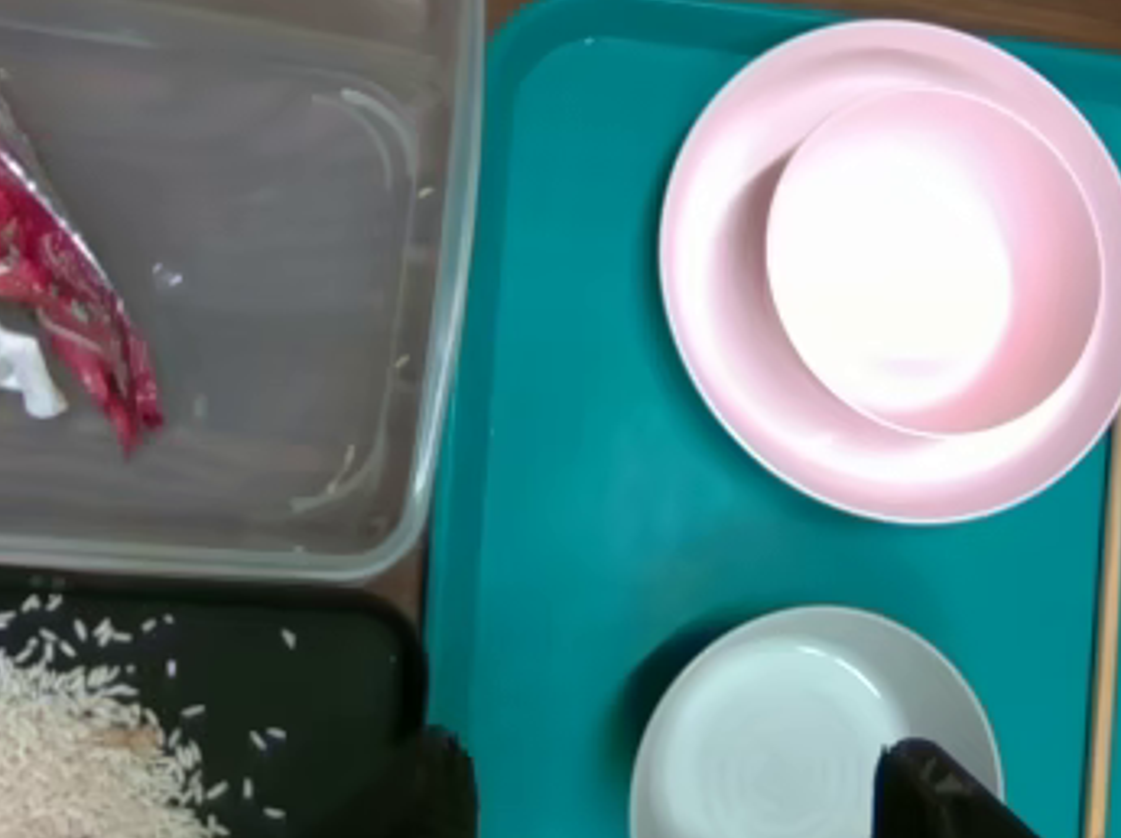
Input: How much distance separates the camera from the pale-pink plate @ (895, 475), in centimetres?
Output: About 37.7 cm from the camera.
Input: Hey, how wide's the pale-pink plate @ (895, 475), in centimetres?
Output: 18.5 cm wide.
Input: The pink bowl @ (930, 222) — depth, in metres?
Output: That's 0.397 m.
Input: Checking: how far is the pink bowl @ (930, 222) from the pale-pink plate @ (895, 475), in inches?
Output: I'd say 3.8 in.
